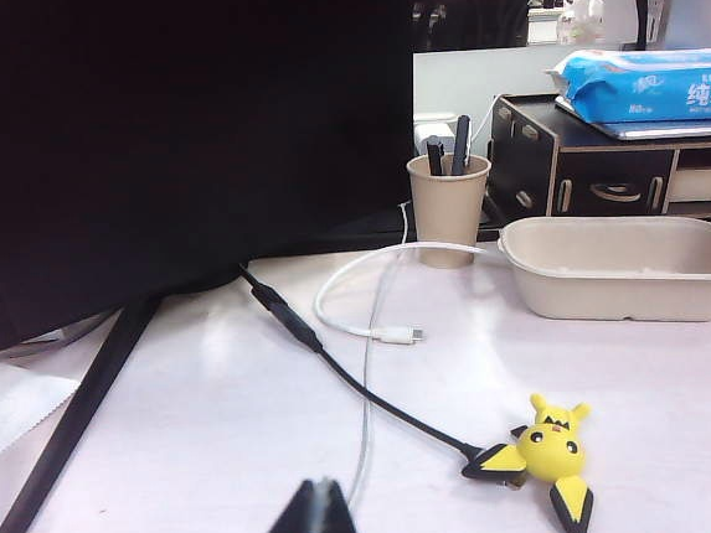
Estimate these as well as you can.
Taking depth into account, what's the distance between pixel (x=515, y=190) and the black shelf at (x=591, y=175)? Tell me briefly. Roughly 10.4 cm.
Taking depth into account, what's the distance between pixel (x=681, y=376) and pixel (x=500, y=156)? Tell me briefly. Roughly 32.8 cm.
Taking depth into account, what's the distance between pixel (x=490, y=16) and pixel (x=343, y=425)? Tell me briefly. Roughly 51.1 cm.
Taking depth into account, what's the distance between pixel (x=231, y=466) and pixel (x=49, y=374)? Tell me briefly. Roughly 17.5 cm.
Estimate the camera's range to the black shelf at (x=591, y=175). Answer in a sentence. It's roughly 48.1 cm from the lens.
please estimate depth for pixel (x=515, y=190)
Tell me briefly. Roughly 57.8 cm from the viewpoint.
